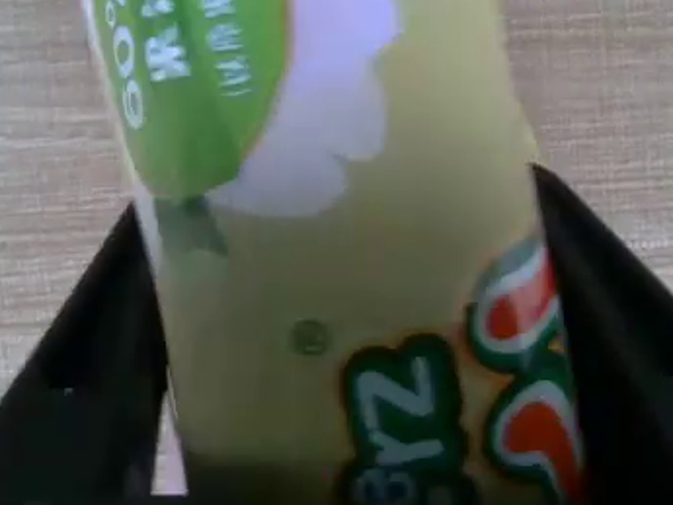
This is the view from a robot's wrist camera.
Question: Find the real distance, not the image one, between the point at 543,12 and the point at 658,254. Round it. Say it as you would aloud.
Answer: nine centimetres

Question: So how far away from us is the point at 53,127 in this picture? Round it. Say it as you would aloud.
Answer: twenty centimetres

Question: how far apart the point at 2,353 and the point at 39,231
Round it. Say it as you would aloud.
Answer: four centimetres

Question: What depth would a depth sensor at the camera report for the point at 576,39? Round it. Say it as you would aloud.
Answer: twenty-one centimetres

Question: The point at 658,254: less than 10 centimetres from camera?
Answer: no

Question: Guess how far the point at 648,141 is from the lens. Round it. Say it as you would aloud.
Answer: twenty-two centimetres

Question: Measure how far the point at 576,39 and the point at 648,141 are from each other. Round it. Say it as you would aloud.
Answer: four centimetres

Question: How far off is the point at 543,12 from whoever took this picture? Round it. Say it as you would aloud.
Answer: twenty-one centimetres

